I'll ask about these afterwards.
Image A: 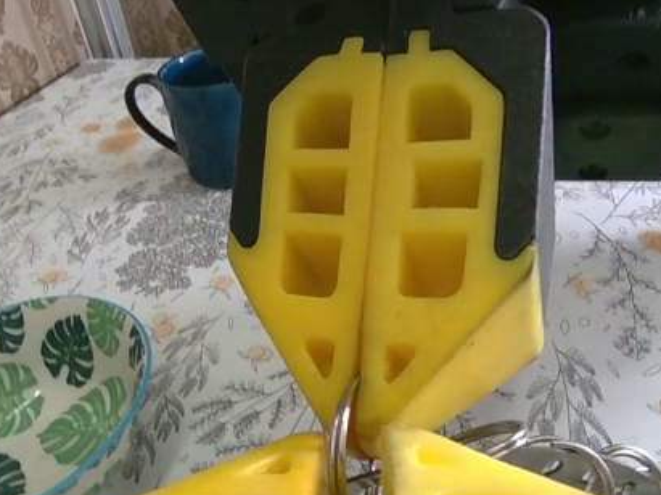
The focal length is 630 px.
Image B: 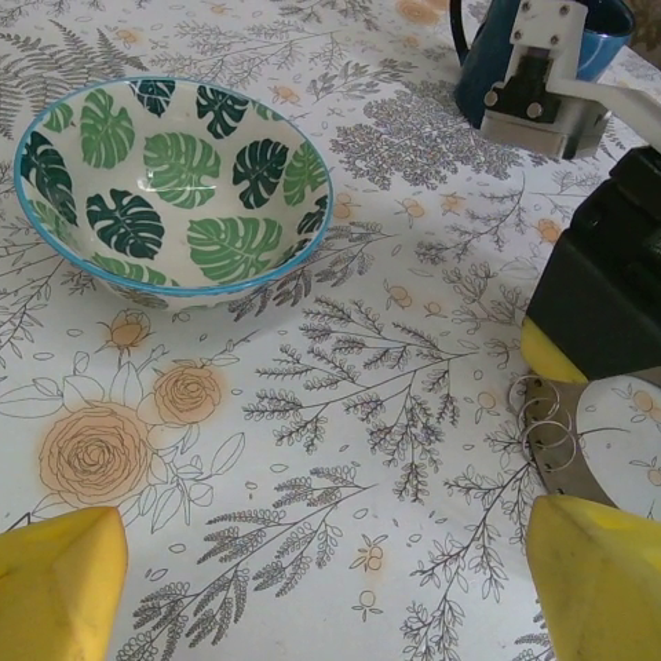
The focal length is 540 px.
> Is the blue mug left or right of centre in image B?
Right
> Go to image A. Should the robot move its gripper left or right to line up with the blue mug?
Left
